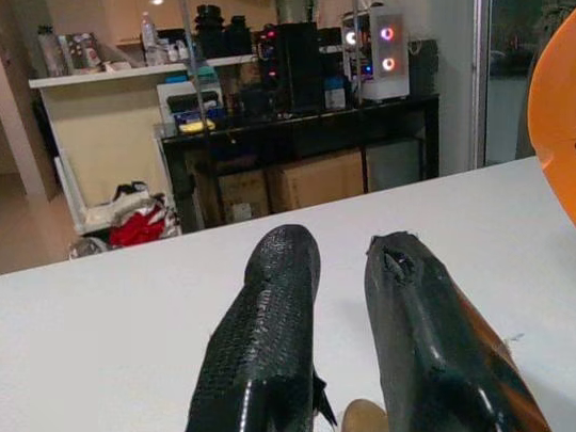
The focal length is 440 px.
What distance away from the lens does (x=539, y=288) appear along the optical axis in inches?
16.45

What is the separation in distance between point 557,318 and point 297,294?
0.39 meters

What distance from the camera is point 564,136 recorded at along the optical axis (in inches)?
9.62

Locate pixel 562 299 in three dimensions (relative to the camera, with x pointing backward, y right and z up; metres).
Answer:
(-0.396, 0.257, -0.078)

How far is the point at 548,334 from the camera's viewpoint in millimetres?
355

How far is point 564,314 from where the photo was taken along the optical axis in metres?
0.38

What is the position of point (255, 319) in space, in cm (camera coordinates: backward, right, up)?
(-6.8, -0.5, -1.6)

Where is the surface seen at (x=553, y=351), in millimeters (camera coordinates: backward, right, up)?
(-337, 210, -107)

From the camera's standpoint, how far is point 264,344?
6.5cm

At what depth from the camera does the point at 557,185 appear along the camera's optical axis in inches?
10.02

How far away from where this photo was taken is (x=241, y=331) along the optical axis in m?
0.07

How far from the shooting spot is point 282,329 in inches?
2.62

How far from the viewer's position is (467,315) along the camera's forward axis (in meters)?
0.07
